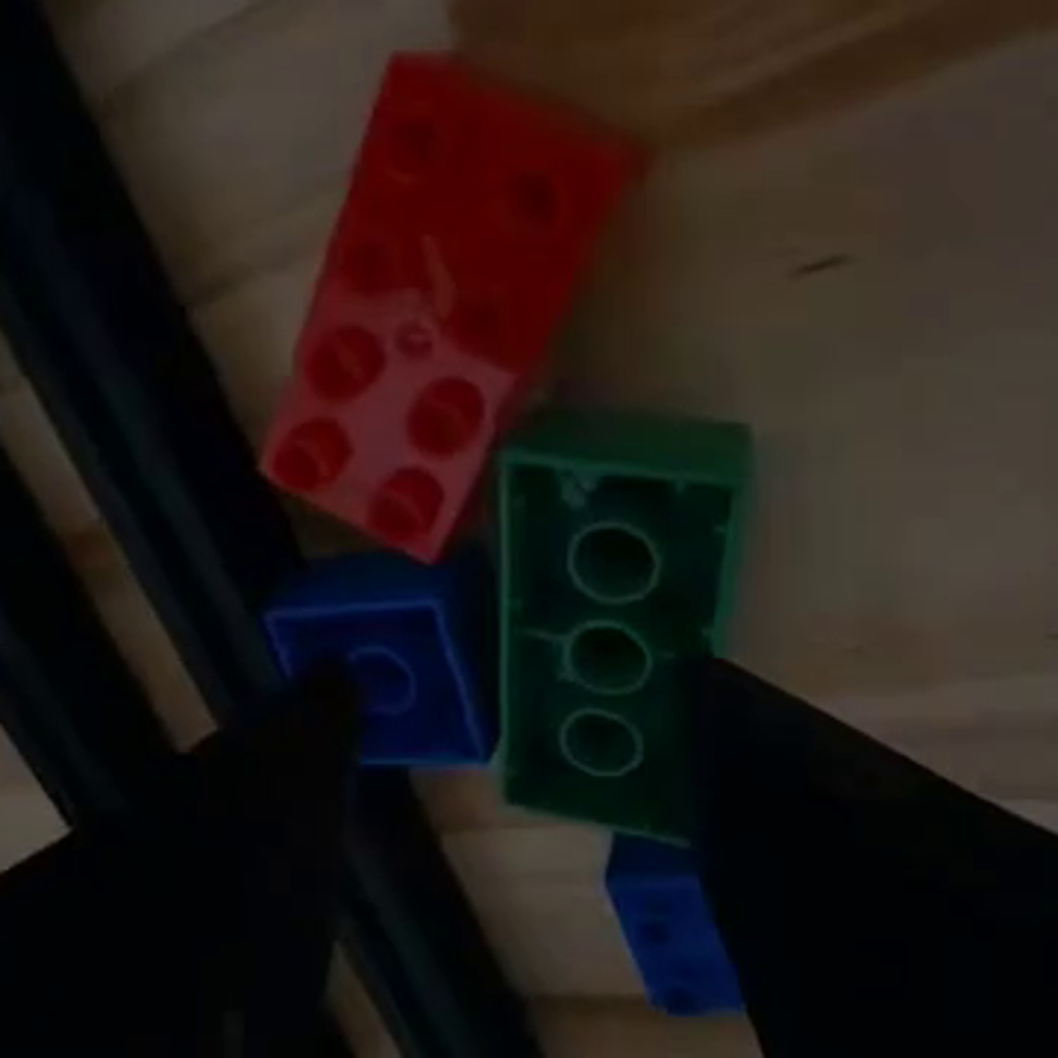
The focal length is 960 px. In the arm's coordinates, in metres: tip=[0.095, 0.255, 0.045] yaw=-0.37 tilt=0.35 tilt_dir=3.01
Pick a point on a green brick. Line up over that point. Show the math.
Green brick: pixel (624, 486)
Going straight down, the gripper lands at: (580, 590)
Offset right in the picture ≈ 0.005 m
Offset up in the picture ≈ 0.015 m
Picture right, in the arm's axes = (cos(yaw), sin(yaw)) = (cos(-0.37), sin(-0.37)) = (0.932, -0.362)
Picture up, in the arm's axes = (-sin(yaw), cos(yaw)) = (0.362, 0.932)
Move = offset right × picture right + offset up × picture up = 0.005 × (0.932, -0.362) + 0.015 × (0.362, 0.932) = (0.010, 0.012) m
Target = tip + move = (0.095, 0.255) + (0.010, 0.012) = (0.105, 0.267) m
Distance to move = √(0.010² + 0.012²) = 0.016 m
Lined up to begin with (within 0.02 m)? 0.016 < 0.02, so yes
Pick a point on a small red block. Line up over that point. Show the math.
Small red block: pixel (495, 177)
Going straight down, the gripper lands at: (580, 590)
Offset right in the picture ≈ -0.013 m
Offset up in the picture ≈ 0.055 m
Picture right, in the arm's axes = (cos(yaw), sin(yaw)) = (cos(-0.37), sin(-0.37)) = (0.932, -0.362)
Picture up, in the arm's axes = (-sin(yaw), cos(yaw)) = (0.362, 0.932)
Move = offset right × picture right + offset up × picture up = -0.013 × (0.932, -0.362) + 0.055 × (0.362, 0.932) = (0.008, 0.056) m
Target = tip + move = (0.095, 0.255) + (0.008, 0.056) = (0.103, 0.311) m
Distance to move = √(0.008² + 0.056²) = 0.057 m
Lined up to begin with (within 0.02 m)? 0.057 ≥ 0.02, so no
